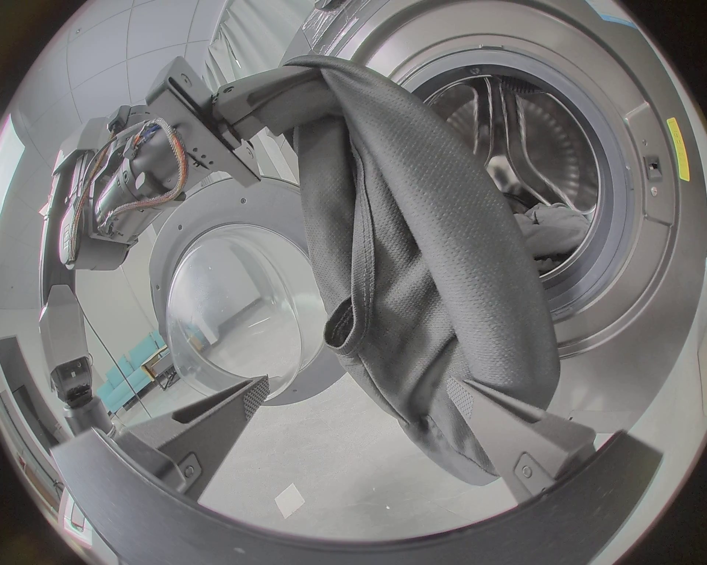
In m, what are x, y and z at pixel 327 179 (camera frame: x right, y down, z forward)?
(-0.015, -0.058, 0.100)

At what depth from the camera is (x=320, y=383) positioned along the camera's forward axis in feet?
1.155

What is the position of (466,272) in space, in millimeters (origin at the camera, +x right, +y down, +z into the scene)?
(45, -4, 71)

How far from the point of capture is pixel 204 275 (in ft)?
0.900

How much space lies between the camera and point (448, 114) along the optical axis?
0.325 metres

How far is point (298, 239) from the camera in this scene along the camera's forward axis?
28.7cm

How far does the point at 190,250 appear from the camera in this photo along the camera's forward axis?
0.260 meters

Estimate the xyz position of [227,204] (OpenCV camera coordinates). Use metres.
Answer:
(-0.200, -0.122, 0.257)

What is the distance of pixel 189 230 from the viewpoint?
25.4 centimetres

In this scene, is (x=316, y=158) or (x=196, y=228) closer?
(x=316, y=158)

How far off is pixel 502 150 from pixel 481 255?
16.84 inches

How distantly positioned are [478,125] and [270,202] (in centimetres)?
45.3

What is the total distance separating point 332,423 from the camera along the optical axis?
52.7 cm

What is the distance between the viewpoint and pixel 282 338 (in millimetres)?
322

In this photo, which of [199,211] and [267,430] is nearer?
[199,211]

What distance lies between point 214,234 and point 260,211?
0.287 ft

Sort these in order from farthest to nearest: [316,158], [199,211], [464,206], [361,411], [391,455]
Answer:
[361,411], [391,455], [199,211], [316,158], [464,206]

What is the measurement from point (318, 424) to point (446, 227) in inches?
27.83

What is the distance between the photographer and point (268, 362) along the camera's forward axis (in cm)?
33.4

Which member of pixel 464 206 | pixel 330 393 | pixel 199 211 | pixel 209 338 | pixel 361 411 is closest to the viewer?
pixel 464 206

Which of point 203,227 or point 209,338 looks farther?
point 209,338

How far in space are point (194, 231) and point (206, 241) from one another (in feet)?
0.104
